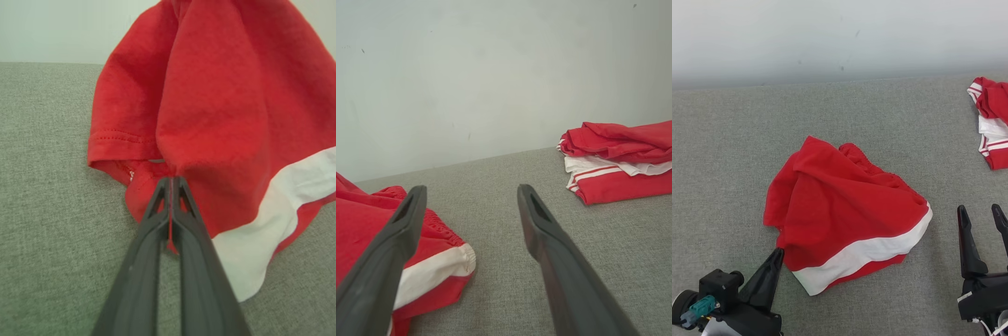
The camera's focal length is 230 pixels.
point column 624, row 78 vs the jersey at pixel column 671, row 144 nearer ... the jersey at pixel column 671, row 144
point column 419, row 25 vs point column 627, row 251 nearer ... point column 627, row 251
point column 494, row 255 vs point column 479, row 321 nearer ... point column 479, row 321
point column 372, row 19 depth ... 43.7 centimeters
lens-to-point column 646, row 41 distance ... 47.4 centimeters
Euclidean the jersey at pixel column 671, row 144–point column 494, row 255 ... 21.6 centimeters
